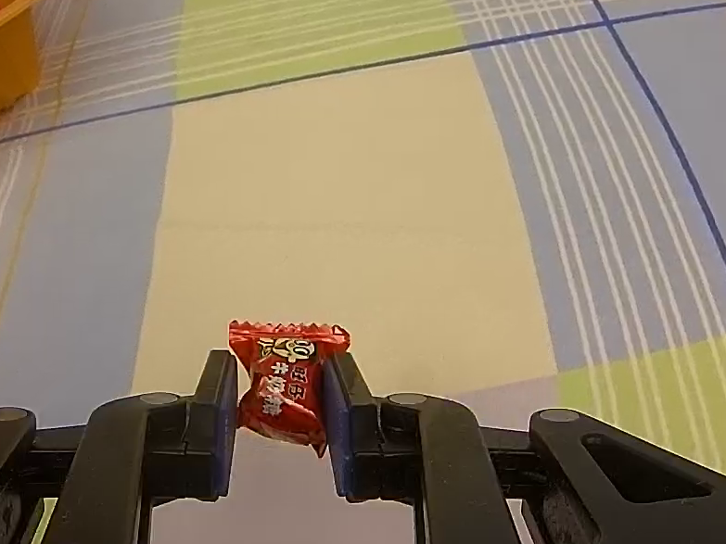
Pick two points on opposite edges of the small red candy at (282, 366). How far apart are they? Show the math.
Actual size ≈ 2.5 cm
Edges: (266, 435), (292, 324)
Size in pixels = √((292 - 266)² + (435 - 324)²) = 114 px
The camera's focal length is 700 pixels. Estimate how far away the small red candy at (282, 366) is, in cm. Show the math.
Distance from the camera = focal length × actual size / size in pixels = 700 × 2.5 / 114 = 15.4 cm
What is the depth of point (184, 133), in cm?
32.8
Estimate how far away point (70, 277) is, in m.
0.28
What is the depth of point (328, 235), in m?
0.27
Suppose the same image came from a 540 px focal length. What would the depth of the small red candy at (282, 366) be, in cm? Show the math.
Distance from the camera = focal length × actual size / size in pixels = 540 × 2.5 / 114 = 11.8 cm
